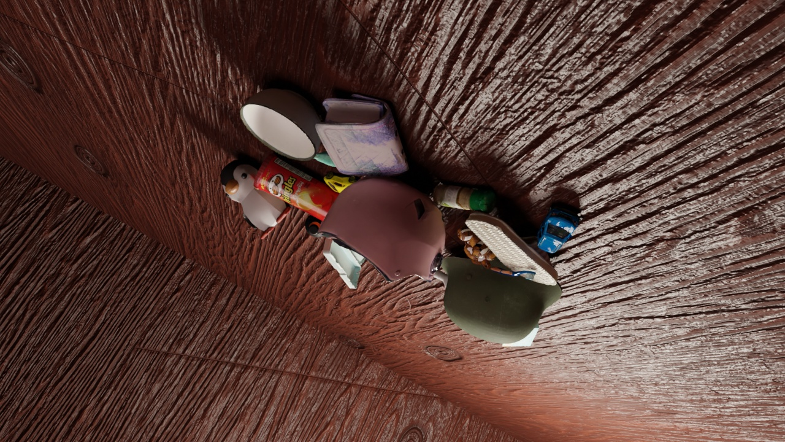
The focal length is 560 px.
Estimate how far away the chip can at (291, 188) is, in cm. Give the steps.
Edge pixels: (258, 169), (331, 206)
Actual size across the view ≈ 18.3 cm
Apparent size = sqrt((331 - 258)^2 + (206 - 169)^2) = 82 px
Distance = focal length * actual size / apparent size = 560 * 18.3 / 82 = 125.0 cm
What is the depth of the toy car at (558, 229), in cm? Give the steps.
Edge pixels: (568, 208), (545, 251)
Actual size across the view ≈ 8.3 cm
Apparent size = sqrt((568 - 545)^2 + (251 - 208)^2) = 49 px
Distance = focal length * actual size / apparent size = 560 * 8.3 / 49 = 94.9 cm
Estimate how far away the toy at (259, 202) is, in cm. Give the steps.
Edge pixels: (228, 163), (276, 224)
Actual size across the view ≈ 19.1 cm
Apparent size = sqrt((276 - 228)^2 + (224 - 163)^2) = 78 px
Distance = focal length * actual size / apparent size = 560 * 19.1 / 78 = 137.1 cm
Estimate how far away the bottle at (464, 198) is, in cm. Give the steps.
Edge pixels: (433, 194), (495, 202)
Actual size across the view ≈ 11.1 cm
Apparent size = sqrt((495 - 433)^2 + (202 - 194)^2) = 63 px
Distance = focal length * actual size / apparent size = 560 * 11.1 / 63 = 98.7 cm
